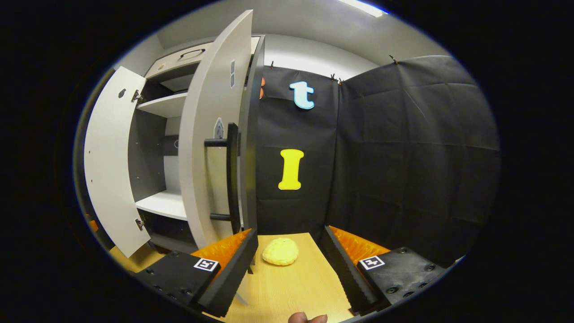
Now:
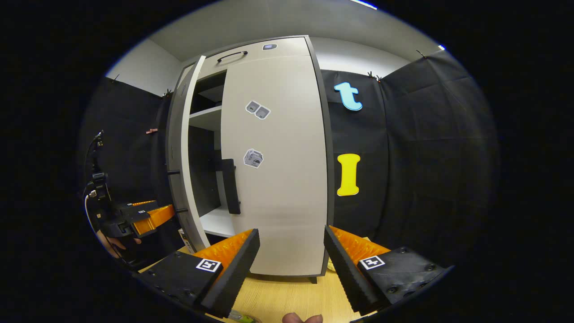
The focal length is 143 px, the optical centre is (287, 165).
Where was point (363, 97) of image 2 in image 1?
[317, 97]
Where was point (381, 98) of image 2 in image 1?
[337, 100]
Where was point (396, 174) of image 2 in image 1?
[341, 173]
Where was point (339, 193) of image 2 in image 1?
[280, 186]
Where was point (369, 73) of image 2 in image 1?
[332, 75]
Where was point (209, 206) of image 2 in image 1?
[155, 189]
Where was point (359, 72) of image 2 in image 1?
[322, 74]
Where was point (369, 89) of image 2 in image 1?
[327, 90]
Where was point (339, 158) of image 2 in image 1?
[282, 152]
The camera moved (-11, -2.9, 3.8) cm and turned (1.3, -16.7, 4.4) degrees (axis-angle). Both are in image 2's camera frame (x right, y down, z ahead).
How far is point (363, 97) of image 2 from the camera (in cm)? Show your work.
Same point in image 1: (317, 97)
Lens distortion: too large to triangulate
Estimated depth ≈ 91.6 cm
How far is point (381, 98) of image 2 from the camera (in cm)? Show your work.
Same point in image 1: (337, 100)
Lens distortion: too large to triangulate
Estimated depth ≈ 90.5 cm
